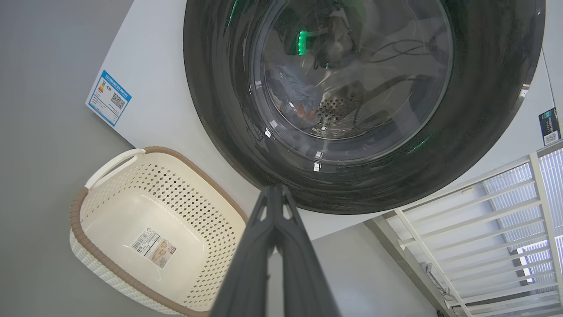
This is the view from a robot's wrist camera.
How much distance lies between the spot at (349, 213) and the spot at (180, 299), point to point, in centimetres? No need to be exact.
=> 35
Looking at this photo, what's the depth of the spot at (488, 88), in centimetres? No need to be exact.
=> 25
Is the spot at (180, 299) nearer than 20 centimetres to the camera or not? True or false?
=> False.
